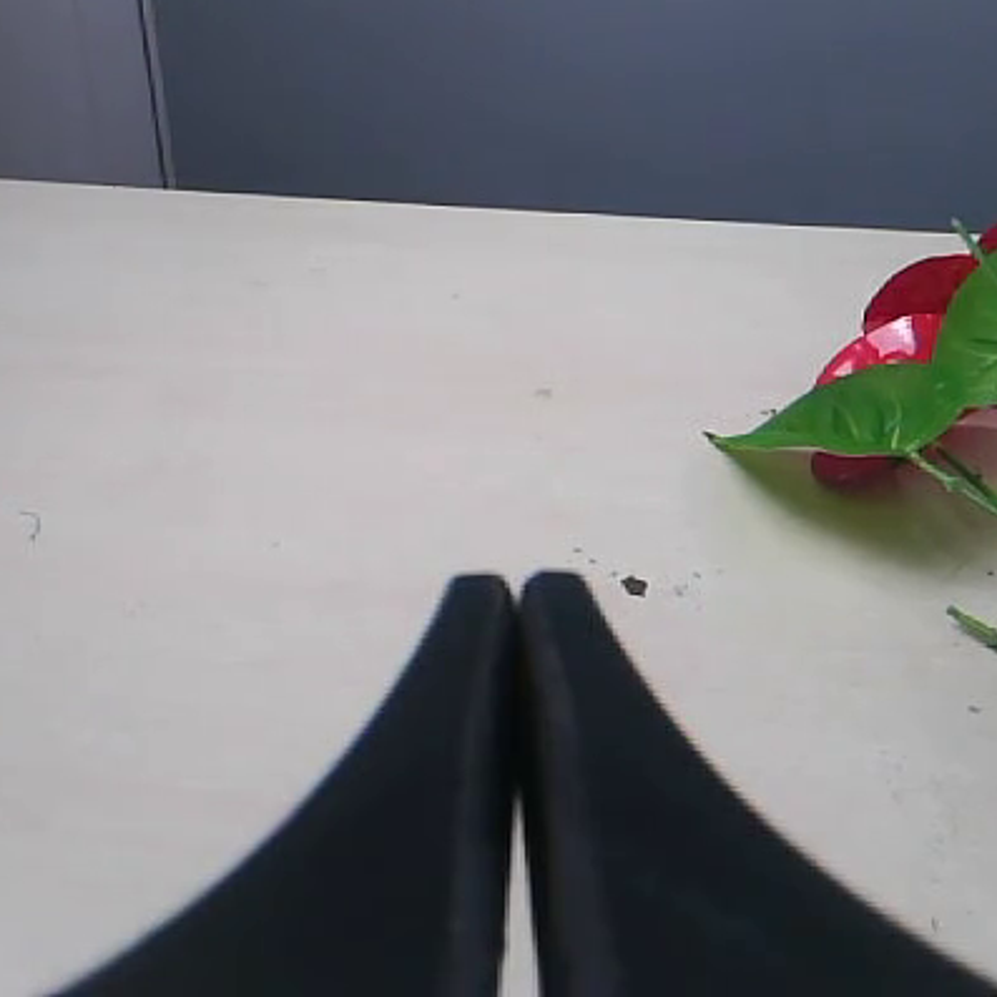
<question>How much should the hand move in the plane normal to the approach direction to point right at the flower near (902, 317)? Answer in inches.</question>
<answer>right by 6.2 inches; down by 3.6 inches</answer>
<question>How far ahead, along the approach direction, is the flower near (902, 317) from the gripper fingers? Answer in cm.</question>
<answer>36.0 centimetres</answer>
